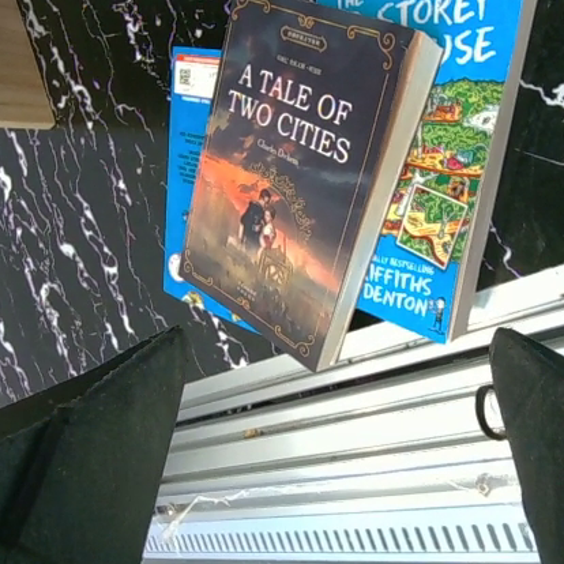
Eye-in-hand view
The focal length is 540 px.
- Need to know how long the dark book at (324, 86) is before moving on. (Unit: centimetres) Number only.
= 20.7
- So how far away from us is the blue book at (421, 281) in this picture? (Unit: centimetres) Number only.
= 31.1
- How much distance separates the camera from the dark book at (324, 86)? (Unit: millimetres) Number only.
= 301
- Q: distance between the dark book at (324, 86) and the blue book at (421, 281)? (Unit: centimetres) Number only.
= 12.4
